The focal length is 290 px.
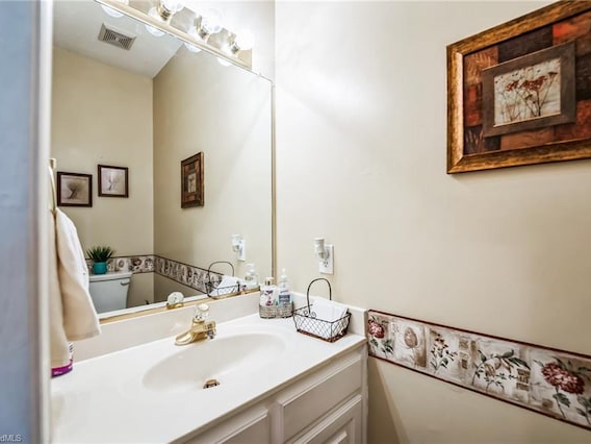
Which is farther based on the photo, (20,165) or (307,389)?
(307,389)

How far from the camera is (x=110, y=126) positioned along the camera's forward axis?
107 cm

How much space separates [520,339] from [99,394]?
44.9 inches

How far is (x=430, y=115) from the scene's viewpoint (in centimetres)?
95

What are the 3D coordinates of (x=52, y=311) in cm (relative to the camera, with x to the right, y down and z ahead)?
(-47, 17, 60)

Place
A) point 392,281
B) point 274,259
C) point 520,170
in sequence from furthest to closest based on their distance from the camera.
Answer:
point 274,259 > point 392,281 > point 520,170

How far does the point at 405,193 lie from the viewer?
1018mm

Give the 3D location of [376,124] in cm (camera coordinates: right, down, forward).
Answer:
(30, -36, 109)

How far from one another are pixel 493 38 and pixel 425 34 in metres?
0.22

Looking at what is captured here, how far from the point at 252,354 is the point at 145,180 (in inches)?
31.3

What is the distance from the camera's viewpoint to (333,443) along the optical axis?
0.96 meters

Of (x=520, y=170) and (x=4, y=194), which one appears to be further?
(x=520, y=170)

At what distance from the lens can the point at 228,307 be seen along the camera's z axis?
1.32m

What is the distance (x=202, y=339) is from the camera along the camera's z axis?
3.65ft

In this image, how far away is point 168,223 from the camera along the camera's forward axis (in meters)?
1.23

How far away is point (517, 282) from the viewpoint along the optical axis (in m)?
0.80

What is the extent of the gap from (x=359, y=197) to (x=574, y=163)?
25.0 inches

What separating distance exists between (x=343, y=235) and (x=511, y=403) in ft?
2.42

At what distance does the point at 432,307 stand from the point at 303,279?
589mm

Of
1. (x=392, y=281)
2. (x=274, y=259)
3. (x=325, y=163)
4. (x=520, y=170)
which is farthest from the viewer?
(x=274, y=259)

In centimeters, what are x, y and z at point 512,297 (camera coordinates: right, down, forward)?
(62, 21, 81)

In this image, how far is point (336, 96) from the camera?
4.02ft
